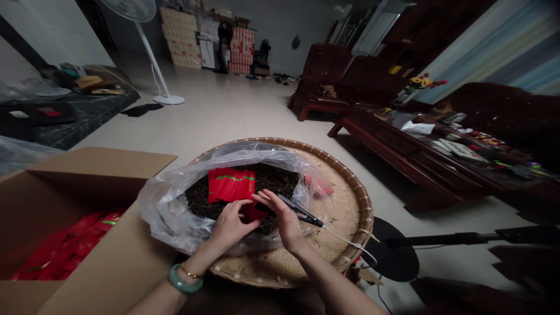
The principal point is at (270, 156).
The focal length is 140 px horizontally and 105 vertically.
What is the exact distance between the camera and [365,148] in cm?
152.4

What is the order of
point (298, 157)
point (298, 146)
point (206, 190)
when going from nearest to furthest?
1. point (206, 190)
2. point (298, 157)
3. point (298, 146)

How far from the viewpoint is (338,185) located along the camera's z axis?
59.7cm

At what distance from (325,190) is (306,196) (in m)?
0.07

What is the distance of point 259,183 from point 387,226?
111.4cm

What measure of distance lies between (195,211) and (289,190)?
0.28 m

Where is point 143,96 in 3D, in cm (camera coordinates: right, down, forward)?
(-159.2, -100.5, 171.0)

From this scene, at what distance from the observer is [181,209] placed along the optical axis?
36.2 centimetres

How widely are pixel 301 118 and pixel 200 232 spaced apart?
2053 millimetres

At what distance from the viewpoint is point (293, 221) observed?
23.2 cm

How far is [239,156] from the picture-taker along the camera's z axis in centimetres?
39.4

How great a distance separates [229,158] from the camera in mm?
387

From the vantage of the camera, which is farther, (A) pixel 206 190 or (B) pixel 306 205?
(B) pixel 306 205

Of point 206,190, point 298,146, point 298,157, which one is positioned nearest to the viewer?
point 206,190

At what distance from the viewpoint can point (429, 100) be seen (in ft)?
7.27

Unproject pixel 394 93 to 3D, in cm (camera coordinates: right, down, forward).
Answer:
(232.3, -158.3, 254.7)

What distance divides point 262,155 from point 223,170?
5.23 inches

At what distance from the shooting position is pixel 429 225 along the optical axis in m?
1.07

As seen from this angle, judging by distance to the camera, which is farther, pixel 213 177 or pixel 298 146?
pixel 298 146

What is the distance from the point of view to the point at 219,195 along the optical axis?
379mm

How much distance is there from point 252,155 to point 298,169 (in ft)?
0.55

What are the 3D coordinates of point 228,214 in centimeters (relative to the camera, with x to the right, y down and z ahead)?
(-9.1, 16.2, 29.4)
